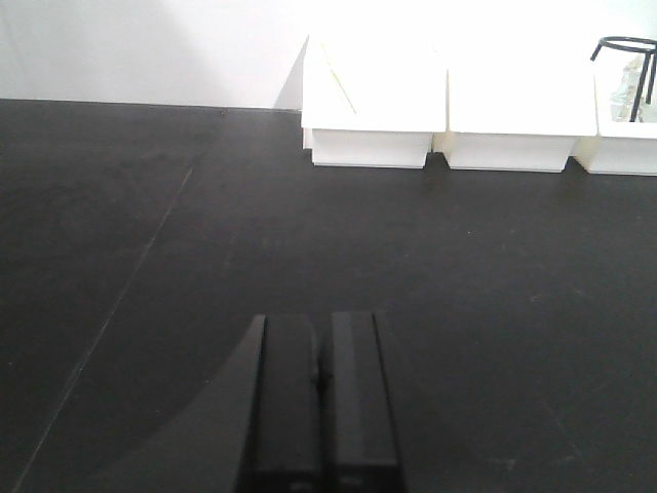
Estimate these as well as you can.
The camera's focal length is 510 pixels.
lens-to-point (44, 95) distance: 75.9cm
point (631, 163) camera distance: 56.7cm
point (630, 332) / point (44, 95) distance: 79.0cm
